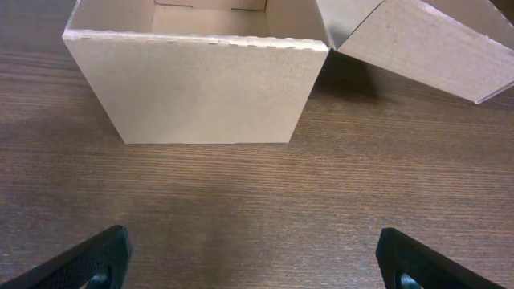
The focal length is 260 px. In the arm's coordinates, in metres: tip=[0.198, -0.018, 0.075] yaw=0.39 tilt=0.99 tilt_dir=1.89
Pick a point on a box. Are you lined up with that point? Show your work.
Box: pixel (201, 67)
Where the gripper would land, going straight down: (239, 267)
Gap right in the image ≈ -0.030 m
Gap up in the image ≈ 0.089 m
Image right, in the arm's axes = (cos(yaw), sin(yaw)) = (cos(0.39), sin(0.39)) = (0.925, 0.380)
Image up, in the arm's axes = (-sin(yaw), cos(yaw)) = (-0.380, 0.925)
Move = gap right × image right + gap up × image up = -0.030 × (0.925, 0.380) + 0.089 × (-0.380, 0.925) = (-0.062, 0.071) m
Target = tip + move = (0.198, -0.018) + (-0.062, 0.071) = (0.136, 0.053) m
Length of the move = √((-0.062)² + 0.071²) = 0.094 m
Lined up (within 0.02 m)? 0.094 ≥ 0.02, so no
